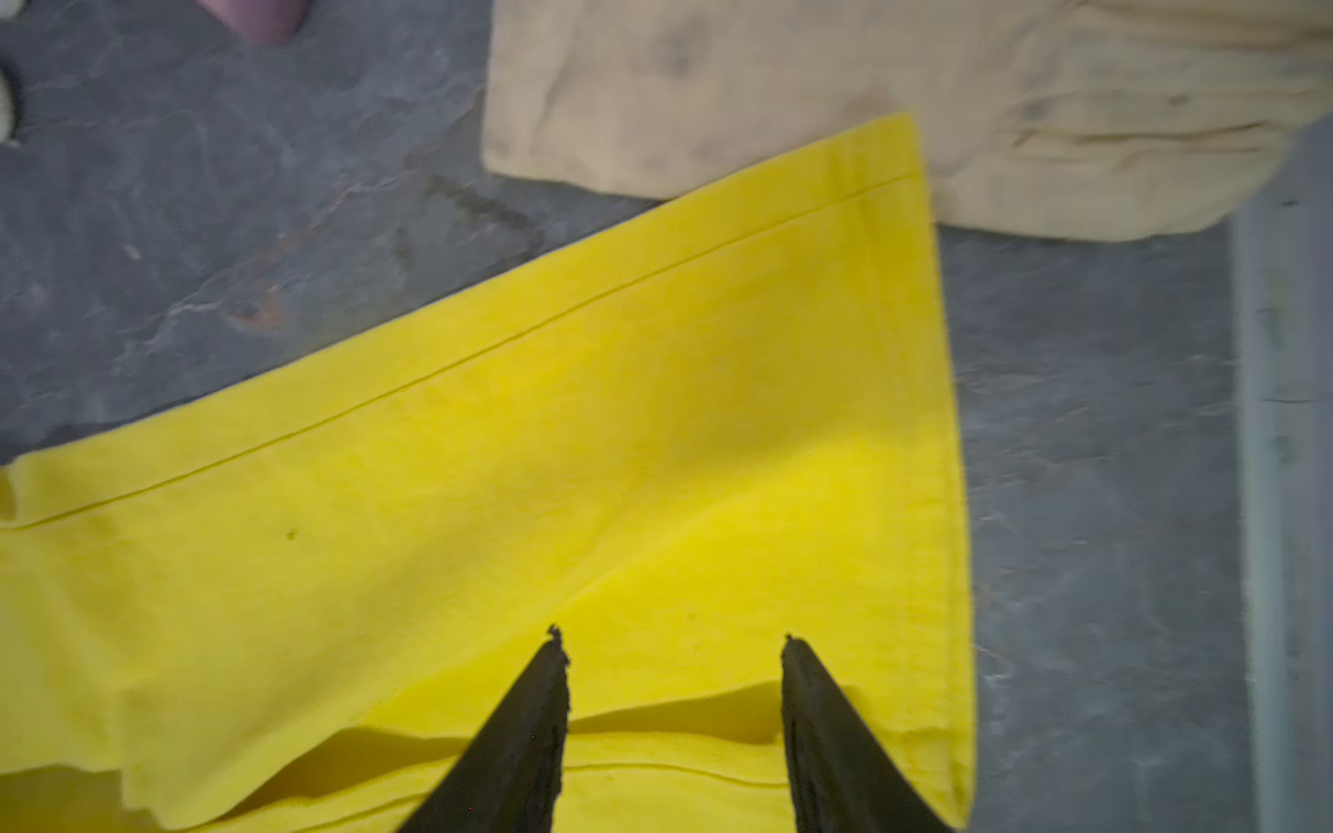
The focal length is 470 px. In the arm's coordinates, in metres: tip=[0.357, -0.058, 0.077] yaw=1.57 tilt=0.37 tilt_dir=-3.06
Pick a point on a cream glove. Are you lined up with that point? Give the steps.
Cream glove: at (721, 108)
Spot straight below the gripper: (677, 545)
Error right in the image ≈ 0.012 m
Error up in the image ≈ 0.129 m
Image right, in the arm's axes = (cos(yaw), sin(yaw)) = (cos(1.57), sin(1.57)) = (0.001, 1.000)
Image up, in the arm's axes = (-sin(yaw), cos(yaw)) = (-1.000, 0.001)
Move = error right · image right + error up · image up = 0.012 · (0.001, 1.000) + 0.129 · (-1.000, 0.001) = (-0.129, 0.012) m
New position = tip + move = (0.357, -0.058) + (-0.129, 0.012) = (0.228, -0.046) m
Length of the move = √((-0.129)² + 0.012²) = 0.130 m
Lined up (within 0.02 m)? 0.130 ≥ 0.02, so no
